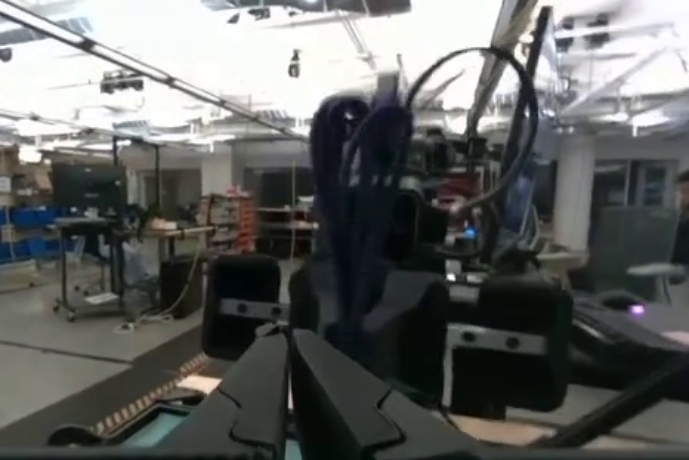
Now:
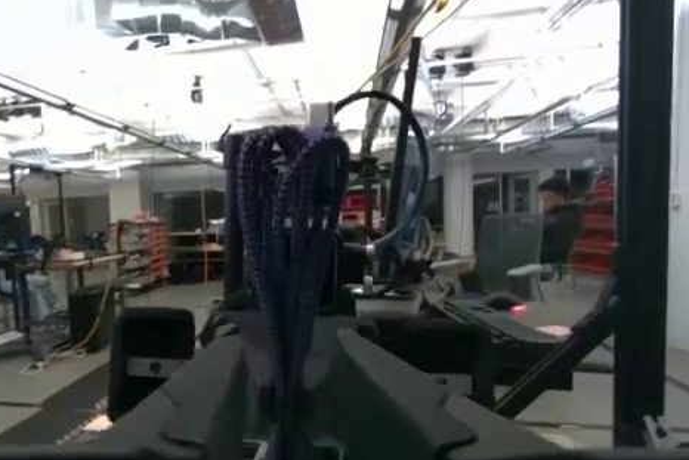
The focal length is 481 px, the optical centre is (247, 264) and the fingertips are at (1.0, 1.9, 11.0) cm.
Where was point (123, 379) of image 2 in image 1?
[215, 319]
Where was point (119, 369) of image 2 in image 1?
[211, 311]
